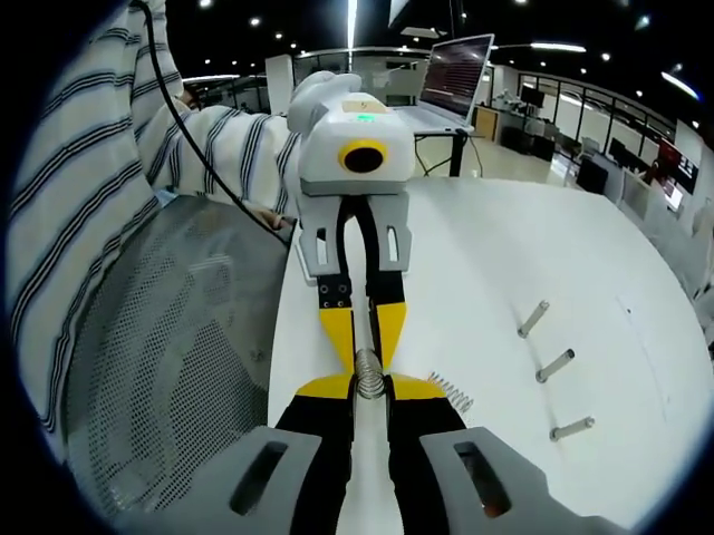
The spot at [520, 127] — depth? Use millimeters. Approximately 3355 mm
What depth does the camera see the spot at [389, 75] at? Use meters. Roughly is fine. Approximately 4.44 m
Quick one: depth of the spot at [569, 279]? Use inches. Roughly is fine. Approximately 11 in
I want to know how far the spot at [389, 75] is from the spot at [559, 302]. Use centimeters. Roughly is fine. Approximately 657 cm
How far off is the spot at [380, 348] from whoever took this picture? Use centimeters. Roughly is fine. Approximately 16 cm
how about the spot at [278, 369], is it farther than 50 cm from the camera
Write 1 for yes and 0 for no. 0
